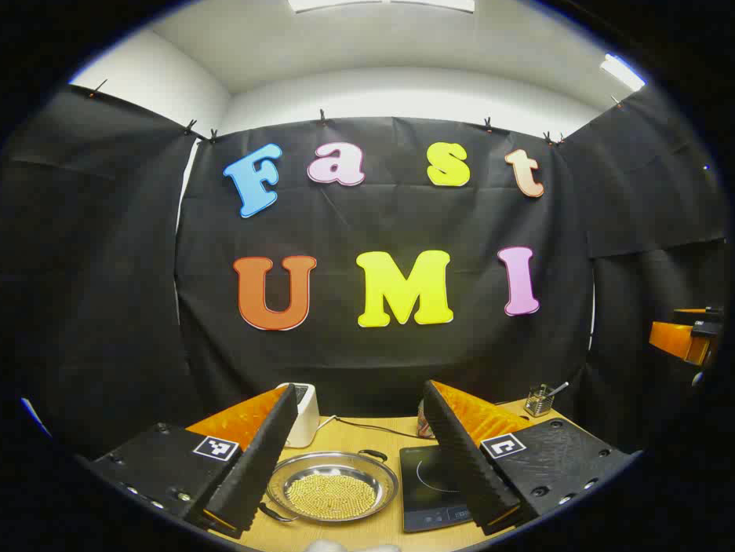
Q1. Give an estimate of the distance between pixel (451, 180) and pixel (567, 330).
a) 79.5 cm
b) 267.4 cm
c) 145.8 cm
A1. a) 79.5 cm

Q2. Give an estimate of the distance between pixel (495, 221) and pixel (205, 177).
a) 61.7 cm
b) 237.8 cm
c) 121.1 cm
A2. c) 121.1 cm

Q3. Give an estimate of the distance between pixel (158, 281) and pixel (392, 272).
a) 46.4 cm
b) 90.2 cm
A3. b) 90.2 cm

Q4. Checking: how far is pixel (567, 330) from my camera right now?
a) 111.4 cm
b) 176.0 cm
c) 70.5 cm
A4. c) 70.5 cm

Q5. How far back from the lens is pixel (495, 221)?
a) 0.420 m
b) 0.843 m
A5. b) 0.843 m

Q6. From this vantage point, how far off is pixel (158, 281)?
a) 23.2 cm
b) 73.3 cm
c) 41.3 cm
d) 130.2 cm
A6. b) 73.3 cm

